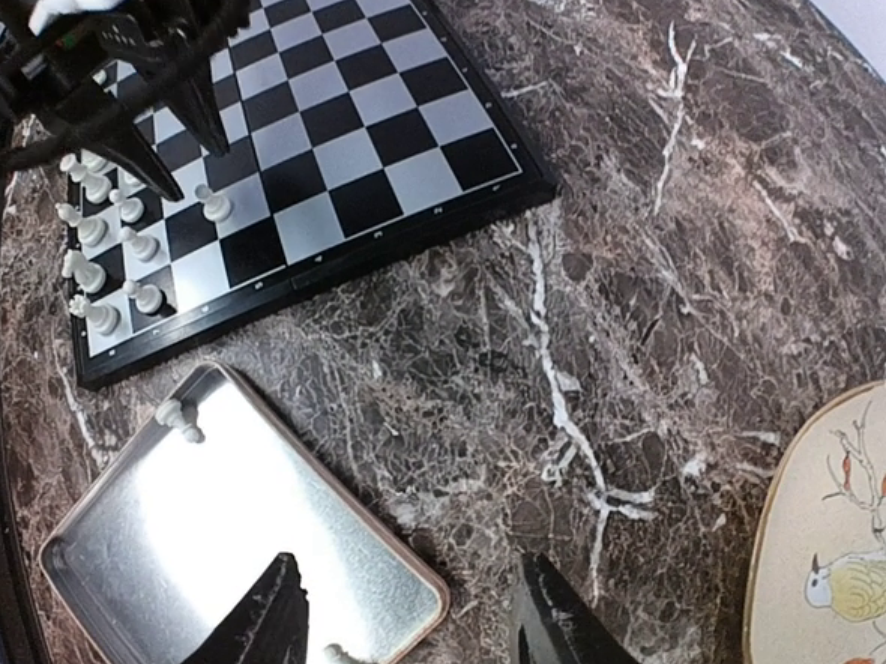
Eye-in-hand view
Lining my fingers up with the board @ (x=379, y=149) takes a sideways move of 1.6 centimeters left.
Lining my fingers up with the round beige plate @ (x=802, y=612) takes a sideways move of 18.7 centimeters right.
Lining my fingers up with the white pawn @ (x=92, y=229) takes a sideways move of 19.3 centimeters left.
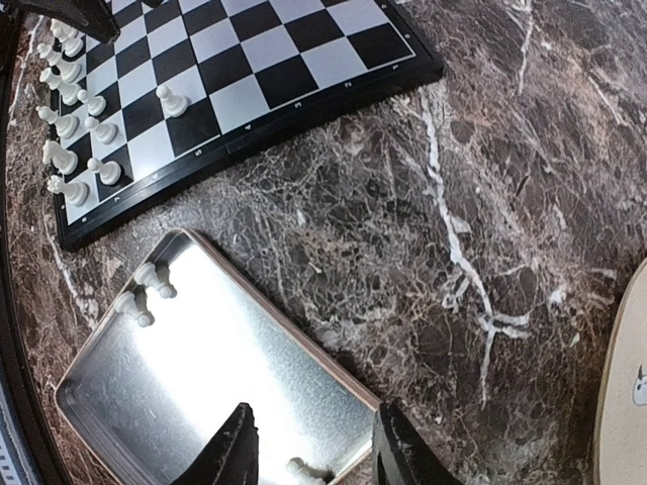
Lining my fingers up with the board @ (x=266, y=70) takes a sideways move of 3.1 centimeters left.
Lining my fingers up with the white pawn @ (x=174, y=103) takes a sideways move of 9.0 centimeters left.
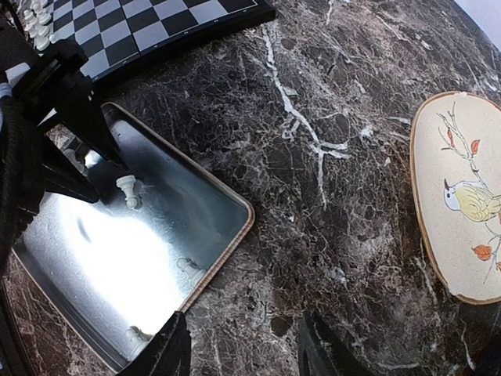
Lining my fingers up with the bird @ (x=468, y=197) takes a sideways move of 19.9 centimeters right.
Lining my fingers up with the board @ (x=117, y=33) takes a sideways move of 13.4 centimeters left.
